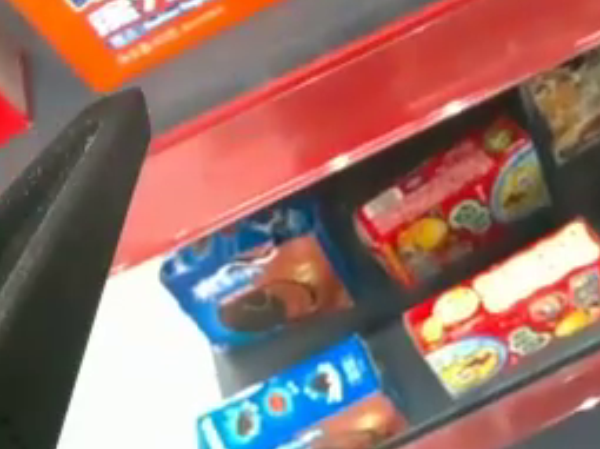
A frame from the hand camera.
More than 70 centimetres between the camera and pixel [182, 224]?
No

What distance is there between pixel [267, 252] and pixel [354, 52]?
37.6 centimetres

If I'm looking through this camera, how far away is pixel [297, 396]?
57.5 centimetres

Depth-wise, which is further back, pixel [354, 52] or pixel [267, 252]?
Pixel [267, 252]

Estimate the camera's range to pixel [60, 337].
10.0 centimetres

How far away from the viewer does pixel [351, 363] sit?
56.1 centimetres

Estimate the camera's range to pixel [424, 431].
58.9 centimetres

